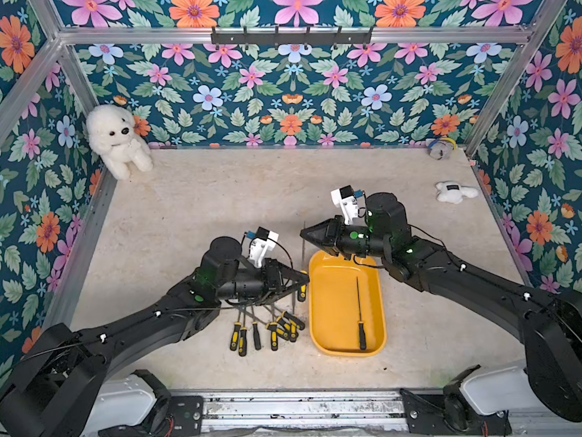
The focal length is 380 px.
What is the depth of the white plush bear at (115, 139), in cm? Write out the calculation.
Edge pixels: (99, 105), (131, 173)
Real span ~ 22.7 cm
Apparent span = sqrt((131 - 99)**2 + (173 - 105)**2) = 75 px
Distance from the camera = focal length * real span / apparent span = 380 * 22.7 / 75 = 115.0 cm
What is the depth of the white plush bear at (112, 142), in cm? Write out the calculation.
Edge pixels: (93, 151), (132, 133)
Real span ~ 12.6 cm
Apparent span = sqrt((132 - 93)**2 + (151 - 133)**2) = 43 px
Distance from the camera = focal length * real span / apparent span = 380 * 12.6 / 43 = 111.3 cm
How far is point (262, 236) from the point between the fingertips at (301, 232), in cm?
9.5
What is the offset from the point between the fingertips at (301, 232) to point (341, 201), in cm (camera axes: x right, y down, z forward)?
8.2, -6.9, -2.5
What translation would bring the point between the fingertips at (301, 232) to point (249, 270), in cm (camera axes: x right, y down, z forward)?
-10.3, 4.5, -15.3
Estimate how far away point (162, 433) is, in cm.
73.2
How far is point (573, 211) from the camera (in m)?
0.86
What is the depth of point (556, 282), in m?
0.91
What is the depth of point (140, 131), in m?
1.21
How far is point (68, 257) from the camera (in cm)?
103.8
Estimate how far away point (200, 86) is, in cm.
109.0
